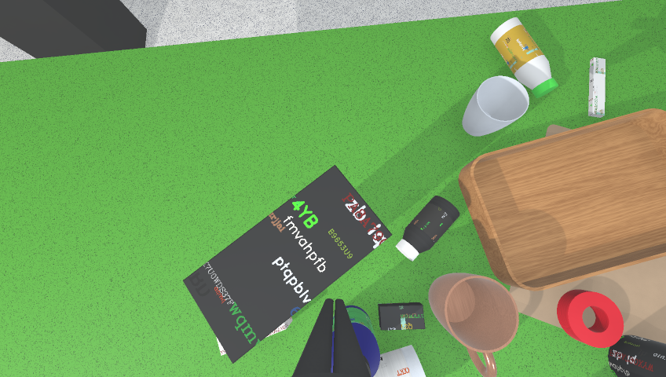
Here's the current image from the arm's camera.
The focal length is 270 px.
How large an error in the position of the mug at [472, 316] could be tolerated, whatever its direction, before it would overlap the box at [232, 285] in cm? 10 centimeters.
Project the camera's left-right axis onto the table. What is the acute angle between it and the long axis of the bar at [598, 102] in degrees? 78°.
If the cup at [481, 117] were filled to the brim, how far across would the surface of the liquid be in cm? 6 centimeters.
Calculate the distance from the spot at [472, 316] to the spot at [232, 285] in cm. 33 centimeters.
